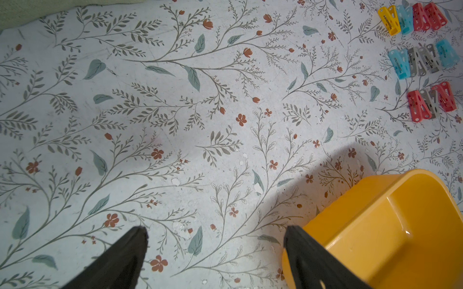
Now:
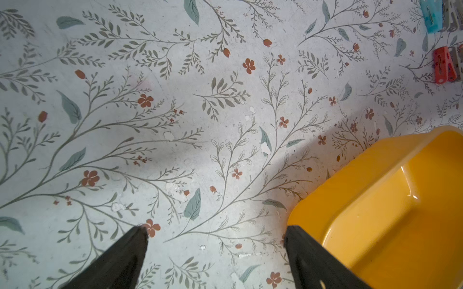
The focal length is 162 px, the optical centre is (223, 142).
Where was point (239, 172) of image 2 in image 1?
[236, 210]
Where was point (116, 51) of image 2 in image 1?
[136, 117]
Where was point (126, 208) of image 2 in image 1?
hidden
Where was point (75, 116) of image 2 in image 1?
[102, 169]
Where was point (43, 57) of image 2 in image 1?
[82, 126]
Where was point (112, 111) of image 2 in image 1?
[131, 164]
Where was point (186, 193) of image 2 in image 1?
[190, 231]
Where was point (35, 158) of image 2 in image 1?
[70, 204]
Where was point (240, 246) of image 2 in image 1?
[239, 280]
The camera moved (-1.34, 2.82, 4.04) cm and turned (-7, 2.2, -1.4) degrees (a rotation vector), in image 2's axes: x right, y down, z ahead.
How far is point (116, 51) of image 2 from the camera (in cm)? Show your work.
Same point in image 1: (136, 117)
Lens distortion: small, but non-square pixels can throw off triangulation
Estimated depth: about 17.3 cm
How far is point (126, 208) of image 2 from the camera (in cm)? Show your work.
Same point in image 1: hidden, so can't triangulate
Estimated depth: about 17.1 cm
